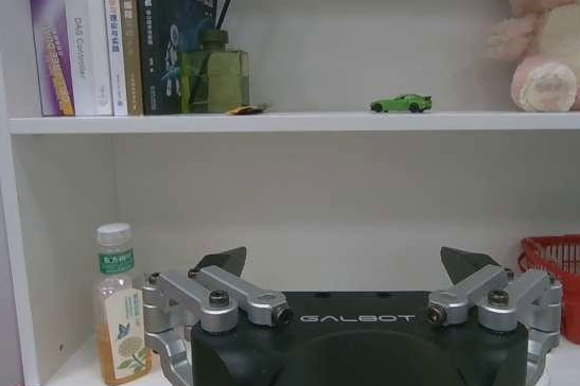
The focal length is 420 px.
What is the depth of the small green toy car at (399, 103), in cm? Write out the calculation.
Real size ≈ 7.9 cm
Endpoints: (371, 103), (431, 103)
Size in pixels = 431 − 371 = 60 px
Depth = focal length × real size ÷ size in pixels = 420 × 7.9 ÷ 60 = 55.3 cm
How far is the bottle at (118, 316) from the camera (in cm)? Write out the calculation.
Real size ≈ 20.5 cm
Endpoints: (106, 225), (127, 380)
Size in pixels = √((127 − 106)² + (380 − 225)²) = 156 px
Depth = focal length × real size ÷ size in pixels = 420 × 20.5 ÷ 156 = 55.2 cm
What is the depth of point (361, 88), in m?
0.715
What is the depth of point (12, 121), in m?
0.479
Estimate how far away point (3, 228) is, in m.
0.499
